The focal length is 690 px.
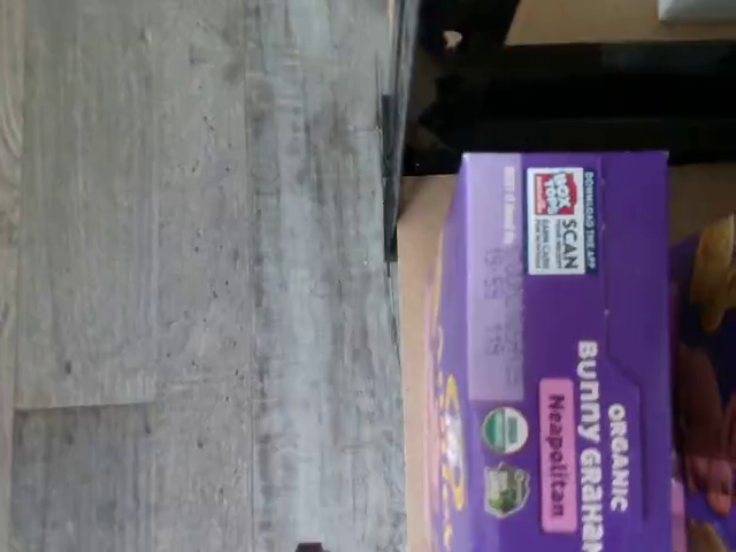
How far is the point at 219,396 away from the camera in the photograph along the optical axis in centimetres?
42.1

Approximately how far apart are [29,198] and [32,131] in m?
0.04

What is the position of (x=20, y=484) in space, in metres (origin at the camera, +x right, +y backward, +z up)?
(-0.211, -0.411, -0.115)

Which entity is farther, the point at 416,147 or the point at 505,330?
the point at 416,147

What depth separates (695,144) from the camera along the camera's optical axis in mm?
344

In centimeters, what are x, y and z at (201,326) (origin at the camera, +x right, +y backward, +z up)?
(-10.9, -42.8, -2.3)

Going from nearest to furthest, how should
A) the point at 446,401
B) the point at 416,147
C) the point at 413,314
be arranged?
the point at 446,401 < the point at 416,147 < the point at 413,314

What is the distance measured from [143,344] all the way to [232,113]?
0.16m

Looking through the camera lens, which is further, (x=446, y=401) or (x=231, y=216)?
(x=231, y=216)

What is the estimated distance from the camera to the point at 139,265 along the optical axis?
0.43 meters

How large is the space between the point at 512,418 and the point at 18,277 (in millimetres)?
378

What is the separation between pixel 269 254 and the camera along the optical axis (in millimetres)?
437

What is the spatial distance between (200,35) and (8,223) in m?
0.17

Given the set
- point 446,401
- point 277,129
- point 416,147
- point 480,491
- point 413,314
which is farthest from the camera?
point 277,129

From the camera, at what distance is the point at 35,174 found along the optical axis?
0.44 metres

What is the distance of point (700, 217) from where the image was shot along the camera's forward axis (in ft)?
1.19

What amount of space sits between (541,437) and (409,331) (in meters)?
0.21

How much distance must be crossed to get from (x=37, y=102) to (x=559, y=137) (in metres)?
0.33

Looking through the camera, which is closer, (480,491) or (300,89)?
(480,491)

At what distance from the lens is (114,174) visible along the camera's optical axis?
0.44 metres

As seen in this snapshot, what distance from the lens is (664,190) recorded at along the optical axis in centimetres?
16.0

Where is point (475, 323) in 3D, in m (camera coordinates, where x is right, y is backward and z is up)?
(0.022, -0.155, -0.008)

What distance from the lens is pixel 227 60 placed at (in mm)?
456
